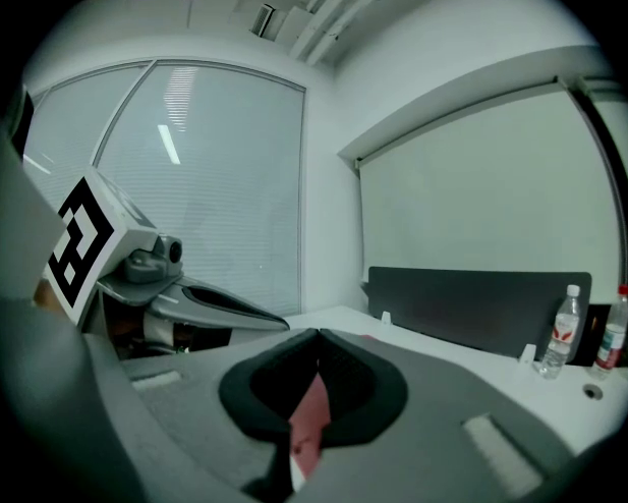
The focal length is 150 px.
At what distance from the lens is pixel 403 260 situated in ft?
2.413

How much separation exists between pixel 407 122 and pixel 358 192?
56.2 centimetres

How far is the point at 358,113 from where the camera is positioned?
0.808m

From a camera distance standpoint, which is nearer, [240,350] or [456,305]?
[240,350]

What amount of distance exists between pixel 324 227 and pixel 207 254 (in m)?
0.634

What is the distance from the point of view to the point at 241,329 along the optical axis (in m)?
0.089

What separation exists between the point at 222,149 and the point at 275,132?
341mm

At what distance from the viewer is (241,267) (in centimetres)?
69.4

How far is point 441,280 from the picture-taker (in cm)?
41.8

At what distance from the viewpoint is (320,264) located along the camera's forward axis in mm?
880

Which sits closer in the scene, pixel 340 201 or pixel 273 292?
pixel 273 292

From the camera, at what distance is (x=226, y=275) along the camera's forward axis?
0.656 meters

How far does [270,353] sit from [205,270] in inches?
28.30

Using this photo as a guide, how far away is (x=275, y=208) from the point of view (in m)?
0.788

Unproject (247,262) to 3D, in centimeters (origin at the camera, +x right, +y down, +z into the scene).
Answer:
(-31.9, 5.2, 70.9)

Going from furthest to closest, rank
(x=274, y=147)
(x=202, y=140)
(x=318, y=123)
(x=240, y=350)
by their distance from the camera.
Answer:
(x=318, y=123), (x=274, y=147), (x=202, y=140), (x=240, y=350)

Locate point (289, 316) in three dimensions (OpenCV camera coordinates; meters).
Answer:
(-0.134, 0.353, 0.797)

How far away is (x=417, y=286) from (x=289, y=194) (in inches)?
30.04

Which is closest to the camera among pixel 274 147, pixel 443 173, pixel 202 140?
pixel 443 173

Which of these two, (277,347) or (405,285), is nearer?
(277,347)

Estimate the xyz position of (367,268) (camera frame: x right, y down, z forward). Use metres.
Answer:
(0.345, 0.108, 0.947)

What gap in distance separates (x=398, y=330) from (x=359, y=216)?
77.7cm

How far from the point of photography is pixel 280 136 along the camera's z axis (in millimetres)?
810
